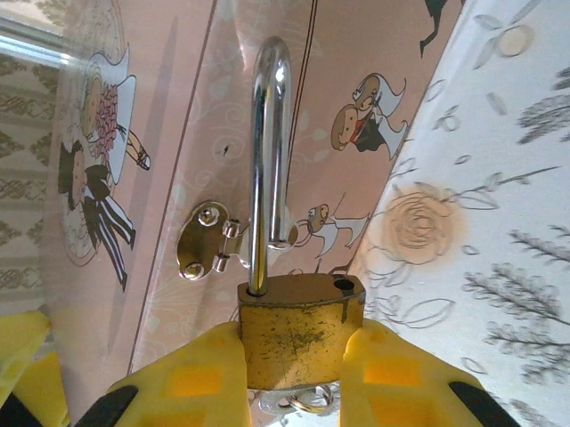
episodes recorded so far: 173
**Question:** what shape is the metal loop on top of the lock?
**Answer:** a long narrow u shape

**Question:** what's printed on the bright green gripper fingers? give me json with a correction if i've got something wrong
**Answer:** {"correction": "the gripper fingers are yellow, not bright green", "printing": "none visible"}

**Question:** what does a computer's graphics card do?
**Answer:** it handles the work of drawing images and video for the screen.

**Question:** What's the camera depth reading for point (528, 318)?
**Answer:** 100 millimetres

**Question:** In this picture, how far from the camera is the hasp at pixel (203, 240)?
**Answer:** 99 millimetres

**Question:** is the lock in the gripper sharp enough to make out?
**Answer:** yes, the lock is reasonably clear and you can see the worn marks on its body.

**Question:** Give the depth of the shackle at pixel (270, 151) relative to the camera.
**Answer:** 75 millimetres

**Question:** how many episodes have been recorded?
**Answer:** 173 episodes have been recorded so far.

